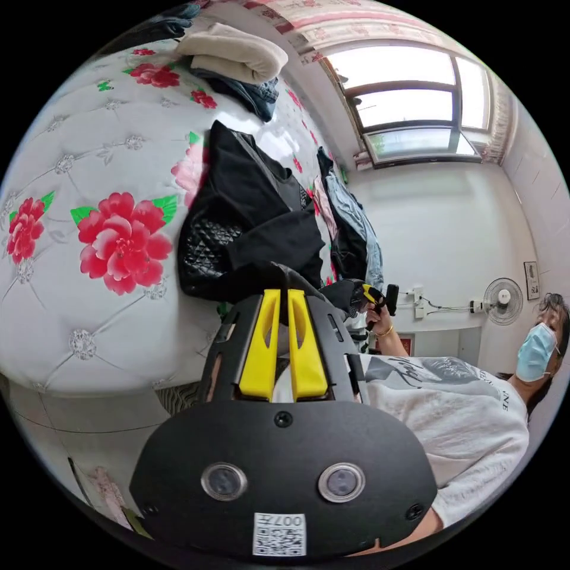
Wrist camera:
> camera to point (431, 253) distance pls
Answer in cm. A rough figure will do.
135 centimetres
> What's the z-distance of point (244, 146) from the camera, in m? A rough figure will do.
0.31 metres
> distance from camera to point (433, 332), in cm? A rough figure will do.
132 centimetres
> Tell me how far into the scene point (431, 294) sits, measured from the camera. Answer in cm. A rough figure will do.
134 centimetres
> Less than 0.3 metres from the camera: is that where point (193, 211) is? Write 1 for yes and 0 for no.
1
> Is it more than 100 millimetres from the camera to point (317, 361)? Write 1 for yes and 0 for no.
0
